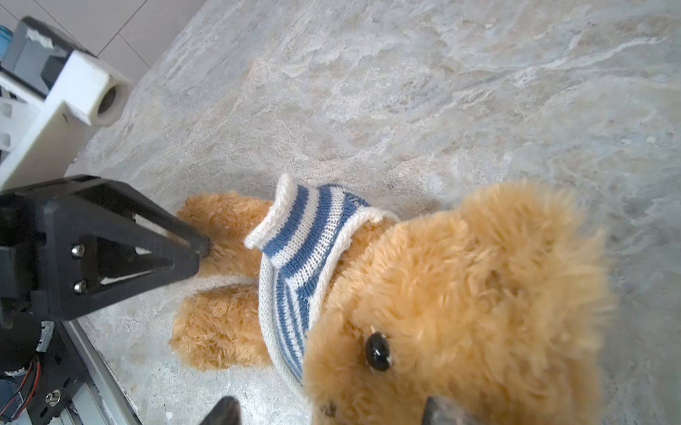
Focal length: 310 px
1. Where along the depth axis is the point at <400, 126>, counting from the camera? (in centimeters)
The depth is 34.7 centimeters.
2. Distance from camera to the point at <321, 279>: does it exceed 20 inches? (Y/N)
N
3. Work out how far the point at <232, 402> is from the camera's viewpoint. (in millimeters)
Depth: 79 millimeters.
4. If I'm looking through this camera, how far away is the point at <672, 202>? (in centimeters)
Around 24.6 centimeters.
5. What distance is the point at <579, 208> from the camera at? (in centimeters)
Roughly 26.1 centimeters.
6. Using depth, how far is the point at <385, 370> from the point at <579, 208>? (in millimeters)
It's about 235 millimeters.
